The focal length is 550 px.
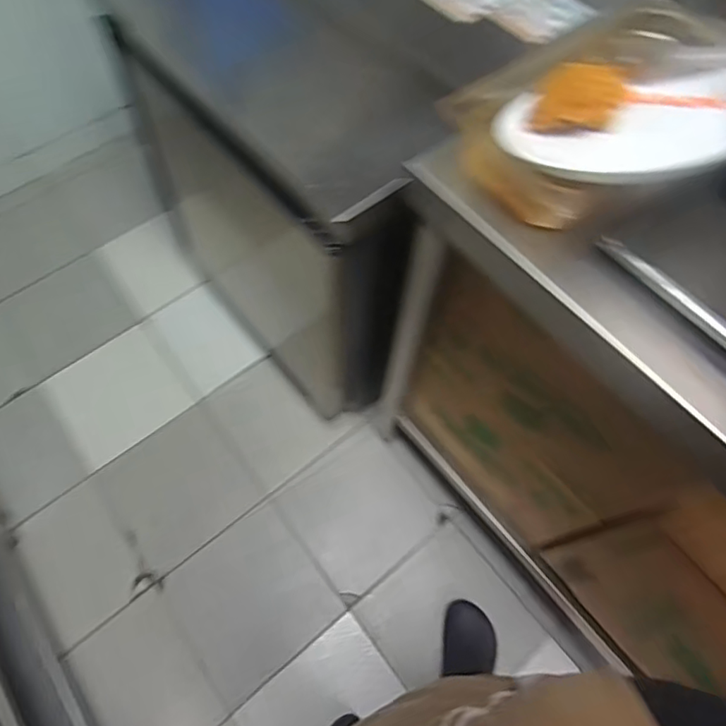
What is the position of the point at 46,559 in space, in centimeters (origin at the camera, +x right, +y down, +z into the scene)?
(-67.2, 41.4, 116.6)

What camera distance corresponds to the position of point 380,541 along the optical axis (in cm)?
128.9

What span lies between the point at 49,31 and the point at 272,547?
4.625 feet

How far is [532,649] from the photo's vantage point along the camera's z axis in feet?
3.826

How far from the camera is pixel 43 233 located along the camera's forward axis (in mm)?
1569

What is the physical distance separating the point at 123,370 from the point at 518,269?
114.8cm

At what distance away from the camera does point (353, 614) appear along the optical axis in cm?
120.5

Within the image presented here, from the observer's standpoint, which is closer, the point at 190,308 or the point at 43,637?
the point at 43,637

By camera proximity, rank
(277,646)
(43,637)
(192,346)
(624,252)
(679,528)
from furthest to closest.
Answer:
1. (192,346)
2. (277,646)
3. (43,637)
4. (679,528)
5. (624,252)

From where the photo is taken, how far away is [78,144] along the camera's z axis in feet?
4.949

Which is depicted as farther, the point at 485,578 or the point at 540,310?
the point at 485,578

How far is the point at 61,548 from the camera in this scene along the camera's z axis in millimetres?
1185

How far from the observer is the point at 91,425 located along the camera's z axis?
132.2 cm

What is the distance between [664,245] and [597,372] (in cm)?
14.0

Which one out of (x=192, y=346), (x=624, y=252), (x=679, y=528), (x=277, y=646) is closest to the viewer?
(x=624, y=252)

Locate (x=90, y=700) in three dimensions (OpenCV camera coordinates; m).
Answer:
(-0.515, 0.633, 1.061)

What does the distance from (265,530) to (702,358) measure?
39.25 inches

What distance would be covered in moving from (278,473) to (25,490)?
0.569m

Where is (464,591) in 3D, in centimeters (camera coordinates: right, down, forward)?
(21.6, 49.1, 124.2)

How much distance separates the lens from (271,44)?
78.8 cm

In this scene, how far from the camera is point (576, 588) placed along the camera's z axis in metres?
1.048

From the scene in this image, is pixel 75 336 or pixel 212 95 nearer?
pixel 212 95

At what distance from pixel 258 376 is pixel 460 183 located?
0.937 m
